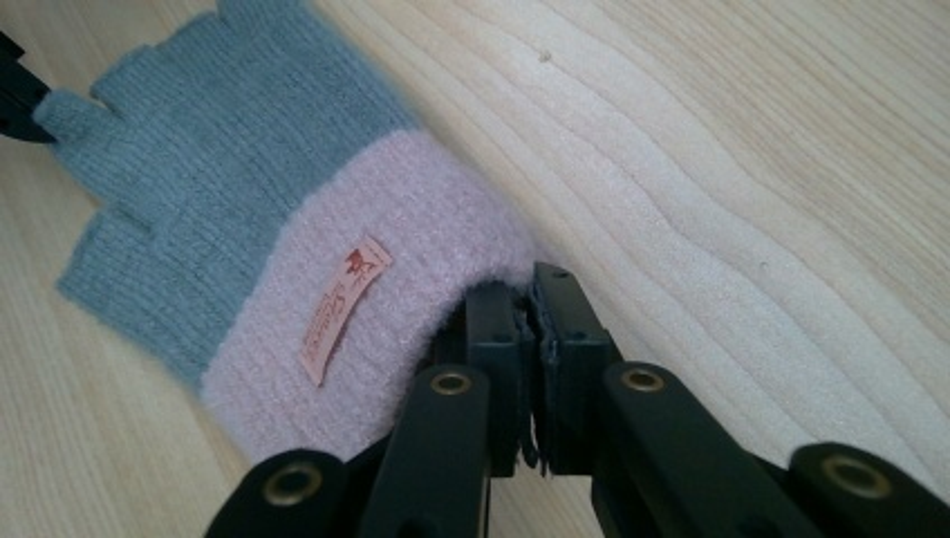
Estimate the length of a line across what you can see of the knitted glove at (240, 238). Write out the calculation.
Physical size ≈ 9.6 cm
Opposite edges: (141, 344), (384, 86)
Size in the image = √((384 − 141)² + (344 − 86)²) = 354 px
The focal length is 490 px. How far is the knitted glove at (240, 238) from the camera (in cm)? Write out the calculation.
Distance from the camera = focal length × physical size ÷ size in the image = 490 × 9.6 ÷ 354 = 13.3 cm
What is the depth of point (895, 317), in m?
0.127
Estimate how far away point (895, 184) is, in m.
0.135
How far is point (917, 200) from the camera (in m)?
0.134
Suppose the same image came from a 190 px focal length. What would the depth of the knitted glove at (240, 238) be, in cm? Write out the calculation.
Distance from the camera = focal length × physical size ÷ size in the image = 190 × 9.6 ÷ 354 = 5.2 cm
